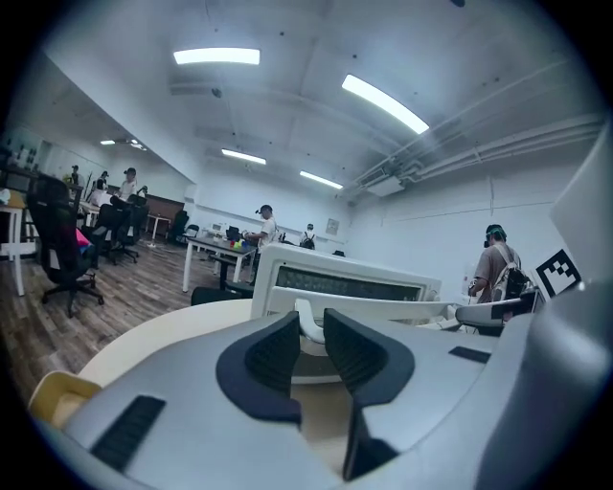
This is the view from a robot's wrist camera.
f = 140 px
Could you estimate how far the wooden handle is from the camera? I can't see the wooden handle here.
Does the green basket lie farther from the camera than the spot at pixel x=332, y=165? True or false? I don't see the green basket anywhere in the frame.
